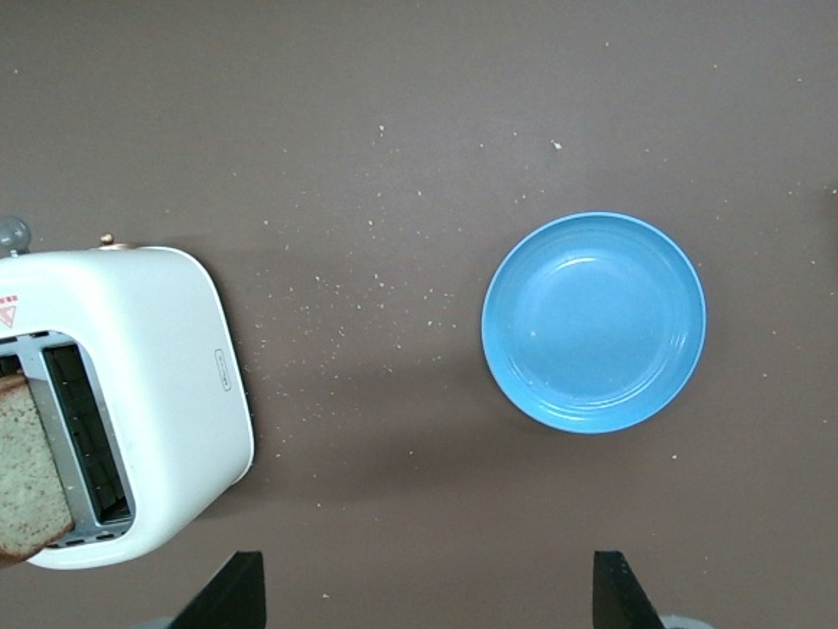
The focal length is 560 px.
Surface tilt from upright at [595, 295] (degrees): 88
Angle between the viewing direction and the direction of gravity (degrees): 9
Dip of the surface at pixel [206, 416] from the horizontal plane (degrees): 90
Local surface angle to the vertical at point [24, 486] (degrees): 3
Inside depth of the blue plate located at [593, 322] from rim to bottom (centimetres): 1.7
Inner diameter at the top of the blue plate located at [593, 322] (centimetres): 18.6
